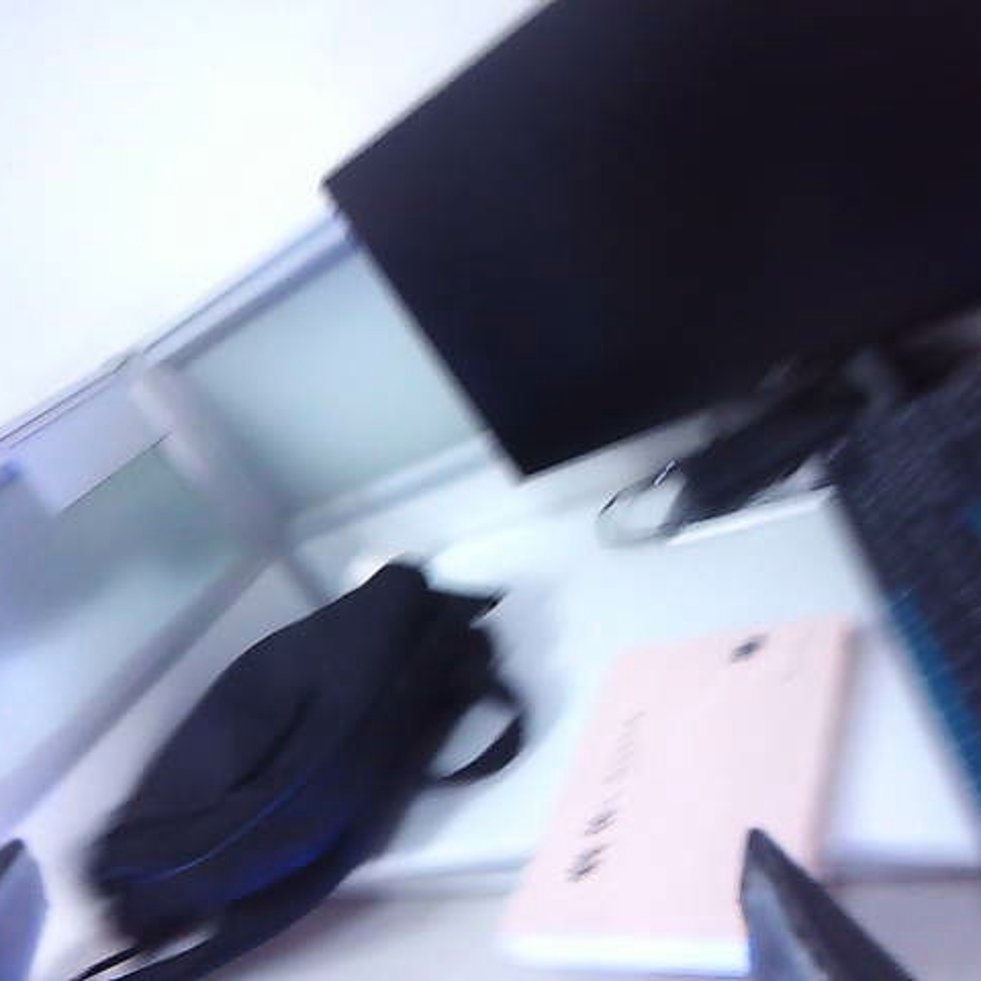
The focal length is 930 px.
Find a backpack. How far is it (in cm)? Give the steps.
Pixel: (287, 777)
Edges: (108, 906), (481, 630)
Apparent span = √((481 − 108)² + (906 − 630)²) = 464 px
Actual span ≈ 34.5 cm
Depth = focal length × actual span / apparent span = 930 × 34.5 / 464 = 69.1 cm
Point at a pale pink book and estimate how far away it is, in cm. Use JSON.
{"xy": [712, 730], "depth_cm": 51.1}
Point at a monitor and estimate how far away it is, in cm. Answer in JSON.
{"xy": [667, 199], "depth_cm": 65.7}
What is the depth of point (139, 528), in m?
1.107
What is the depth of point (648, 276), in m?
0.698
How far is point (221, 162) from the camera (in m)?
0.960
